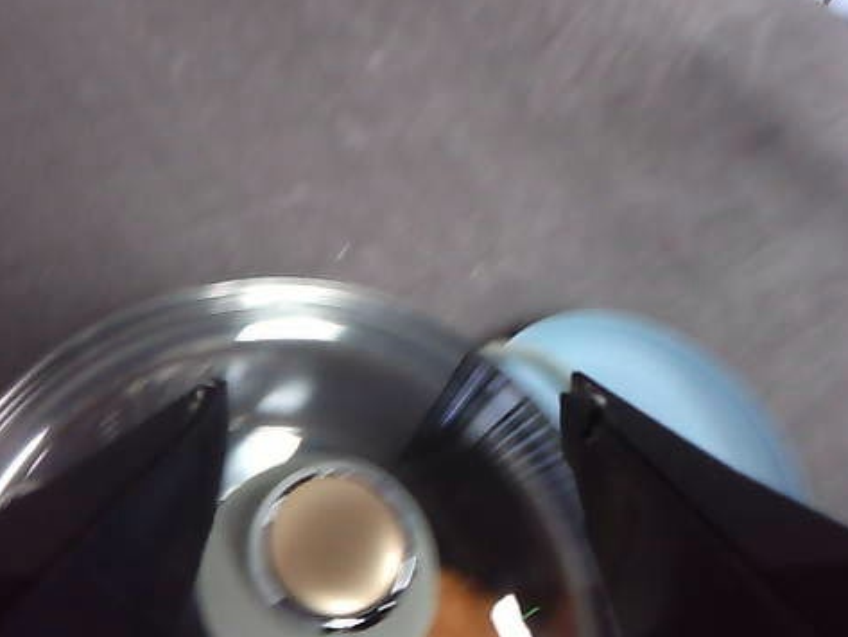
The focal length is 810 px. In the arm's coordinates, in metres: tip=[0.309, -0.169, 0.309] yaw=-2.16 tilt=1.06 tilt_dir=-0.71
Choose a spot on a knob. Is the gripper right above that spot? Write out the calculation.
Knob: at (332, 549)
Where the gripper would land: (313, 597)
Gap right in the image ≈ 0.004 m
Gap up in the image ≈ 0.012 m
Image right, in the arm's axes = (cos(yaw), sin(yaw)) = (cos(-2.16), sin(-2.16)) = (-0.556, -0.831)
Image up, in the arm's axes = (-sin(yaw), cos(yaw)) = (0.831, -0.556)
Move = gap right · image right + gap up · image up = 0.004 · (-0.556, -0.831) + 0.012 · (0.831, -0.556) = (0.008, -0.010) m
Target = tip + move = (0.309, -0.169) + (0.008, -0.010) = (0.317, -0.179) m
Distance to move = √(0.008² + (-0.010)²) = 0.013 m
Lined up (within 0.02 m)? 0.013 < 0.02, so yes
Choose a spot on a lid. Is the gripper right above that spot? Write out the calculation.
Lid: at (242, 365)
Where the gripper would land: (313, 597)
Gap right in the image ≈ -0.028 m
Gap up in the image ≈ 0.119 m
Image right, in the arm's axes = (cos(yaw), sin(yaw)) = (cos(-2.16), sin(-2.16)) = (-0.556, -0.831)
Image up, in the arm's axes = (-sin(yaw), cos(yaw)) = (0.831, -0.556)
Move = gap right · image right + gap up · image up = -0.028 · (-0.556, -0.831) + 0.119 · (0.831, -0.556) = (0.114, -0.043) m
Target = tip + move = (0.309, -0.169) + (0.114, -0.043) = (0.423, -0.212) m
Distance to move = √(0.114² + (-0.043)²) = 0.122 m
Lined up (within 0.02 m)? 0.122 ≥ 0.02, so no
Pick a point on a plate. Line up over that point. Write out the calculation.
Plate: at (653, 388)
Where the gripper would land: (313, 597)
Gap right in the image ≈ 0.226 m
Gap up in the image ≈ 0.191 m
Image right, in the arm's axes = (cos(yaw), sin(yaw)) = (cos(-2.16), sin(-2.16)) = (-0.556, -0.831)
Image up, in the arm's axes = (-sin(yaw), cos(yaw)) = (0.831, -0.556)
Move = gap right · image right + gap up · image up = 0.226 · (-0.556, -0.831) + 0.191 · (0.831, -0.556) = (0.033, -0.294) m
Target = tip + move = (0.309, -0.169) + (0.033, -0.294) = (0.342, -0.463) m
Distance to move = √(0.033² + (-0.294)²) = 0.296 m
Lined up to begin with (within 0.02 m)? 0.296 ≥ 0.02, so no
